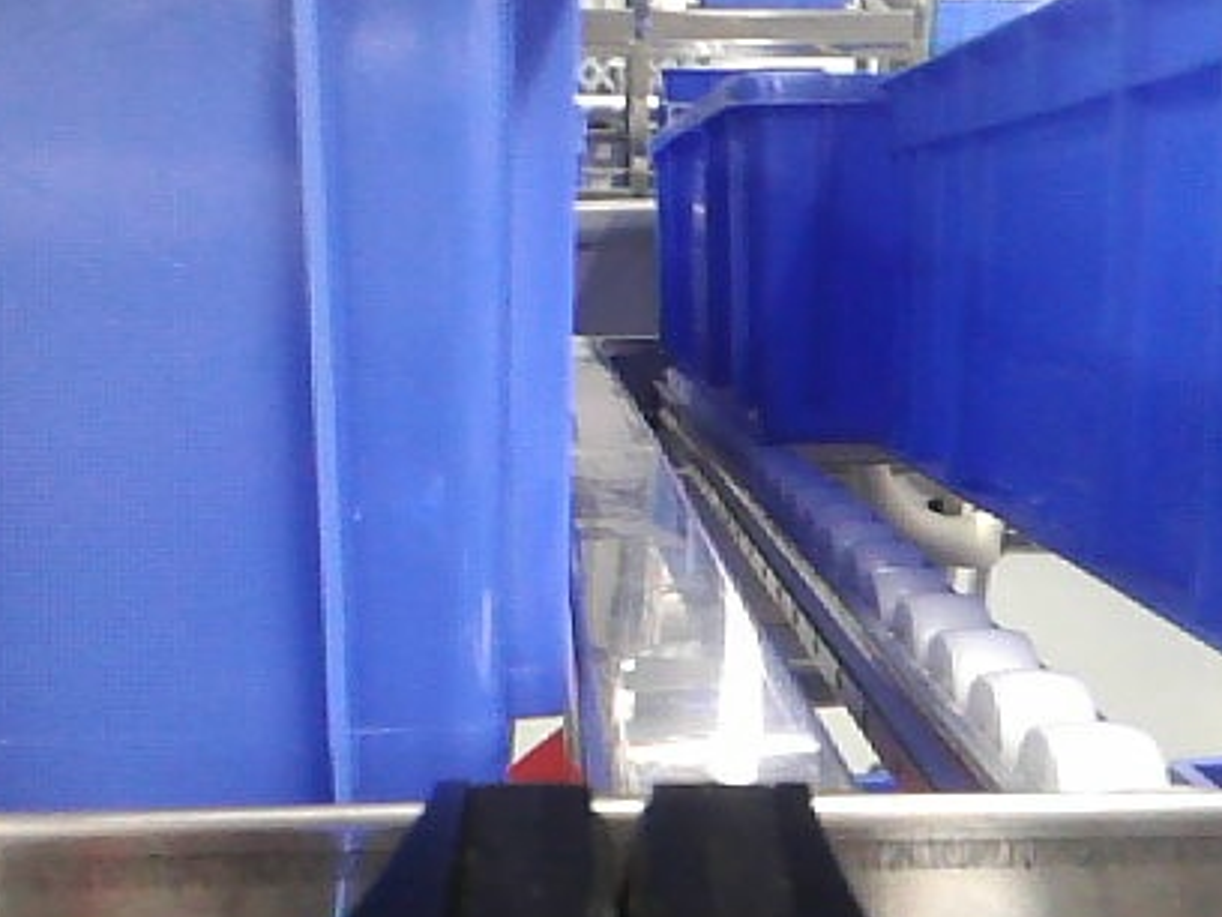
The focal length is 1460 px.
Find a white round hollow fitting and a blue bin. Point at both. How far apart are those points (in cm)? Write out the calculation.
White round hollow fitting: at (1097, 756), depth ≈ 31.2 cm
Blue bin: at (121, 298), depth ≈ 20.9 cm
Difference across the image ≈ 19.4 cm
Depth difference = 31.2 − 20.9 = 10.3 cm
Distance = √(difference across the image² + depth difference²) = √(19.4² + 10.3²) = 22.0 cm
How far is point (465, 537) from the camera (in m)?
0.230
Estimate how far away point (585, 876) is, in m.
0.096
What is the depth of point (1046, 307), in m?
0.433
